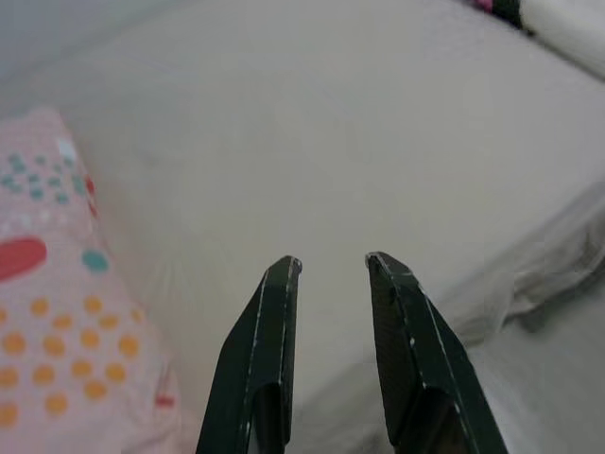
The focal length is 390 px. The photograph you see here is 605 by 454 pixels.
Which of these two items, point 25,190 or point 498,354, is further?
point 498,354

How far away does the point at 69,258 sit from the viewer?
12.77 inches

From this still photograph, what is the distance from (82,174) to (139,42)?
19.07 inches

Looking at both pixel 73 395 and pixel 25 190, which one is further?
pixel 25 190

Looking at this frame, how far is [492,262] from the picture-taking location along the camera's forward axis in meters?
0.39

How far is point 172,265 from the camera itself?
0.40 meters

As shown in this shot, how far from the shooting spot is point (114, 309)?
295 mm

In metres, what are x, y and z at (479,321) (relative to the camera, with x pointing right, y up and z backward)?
(0.199, -0.111, -0.436)

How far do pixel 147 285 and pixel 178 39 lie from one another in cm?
61.6

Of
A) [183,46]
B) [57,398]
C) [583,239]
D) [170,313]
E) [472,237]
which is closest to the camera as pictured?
[57,398]

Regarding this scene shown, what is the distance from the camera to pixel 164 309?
0.37 m

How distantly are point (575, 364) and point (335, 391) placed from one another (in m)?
0.69

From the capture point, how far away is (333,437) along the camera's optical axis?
1.183 feet

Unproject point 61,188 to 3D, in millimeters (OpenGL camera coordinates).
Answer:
(-264, 39, -406)

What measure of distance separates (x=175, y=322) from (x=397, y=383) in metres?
0.32

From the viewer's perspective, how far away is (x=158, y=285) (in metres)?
0.39

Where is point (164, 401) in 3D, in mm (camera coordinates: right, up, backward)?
(-99, -123, -263)

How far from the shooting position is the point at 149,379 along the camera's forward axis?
266 mm

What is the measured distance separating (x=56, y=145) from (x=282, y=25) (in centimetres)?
48.9

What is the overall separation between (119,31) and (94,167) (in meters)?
0.45

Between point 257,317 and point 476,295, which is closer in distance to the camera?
point 257,317

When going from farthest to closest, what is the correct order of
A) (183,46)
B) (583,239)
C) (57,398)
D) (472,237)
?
(183,46) > (583,239) > (472,237) > (57,398)

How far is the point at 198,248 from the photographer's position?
0.41m
